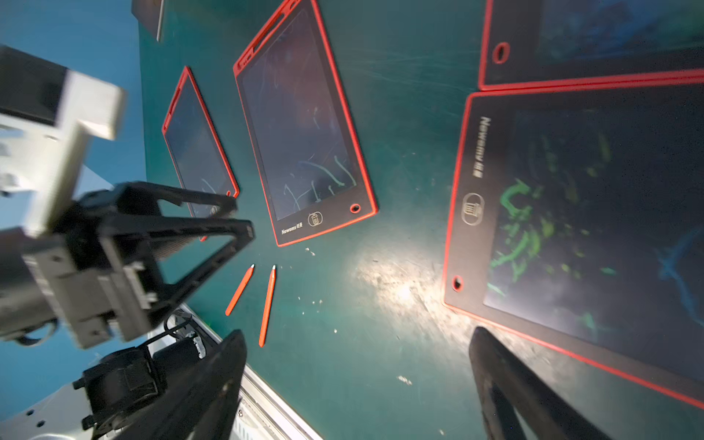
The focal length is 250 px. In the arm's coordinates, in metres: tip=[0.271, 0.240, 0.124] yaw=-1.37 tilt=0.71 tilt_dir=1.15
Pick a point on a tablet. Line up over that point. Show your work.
Tablet: at (319, 196)
Where the gripper would land: (445, 271)
Offset right in the image ≈ -0.127 m
Offset up in the image ≈ 0.050 m
Image right, in the arm's axes = (cos(yaw), sin(yaw)) = (cos(-1.37), sin(-1.37)) = (0.199, -0.980)
Image up, in the arm's axes = (-sin(yaw), cos(yaw)) = (0.980, 0.199)
Move = offset right × image right + offset up × image up = -0.127 × (0.199, -0.980) + 0.050 × (0.980, 0.199) = (0.024, 0.134) m
New position = tip + move = (0.271, 0.240) + (0.024, 0.134) = (0.295, 0.374) m
Distance to move = √(0.024² + 0.134²) = 0.136 m
Lined up already (within 0.02 m)? 0.136 ≥ 0.02, so no
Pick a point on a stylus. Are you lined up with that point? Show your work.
Stylus: at (272, 278)
Where the gripper would land: (445, 271)
Offset right in the image ≈ -0.207 m
Offset up in the image ≈ -0.048 m
Image right, in the arm's axes = (cos(yaw), sin(yaw)) = (cos(-1.37), sin(-1.37)) = (0.199, -0.980)
Image up, in the arm's axes = (-sin(yaw), cos(yaw)) = (0.980, 0.199)
Move = offset right × image right + offset up × image up = -0.207 × (0.199, -0.980) + (-0.048) × (0.980, 0.199) = (-0.088, 0.193) m
New position = tip + move = (0.271, 0.240) + (-0.088, 0.193) = (0.183, 0.433) m
Distance to move = √((-0.088)² + 0.193²) = 0.212 m
Lined up (within 0.02 m)? 0.212 ≥ 0.02, so no
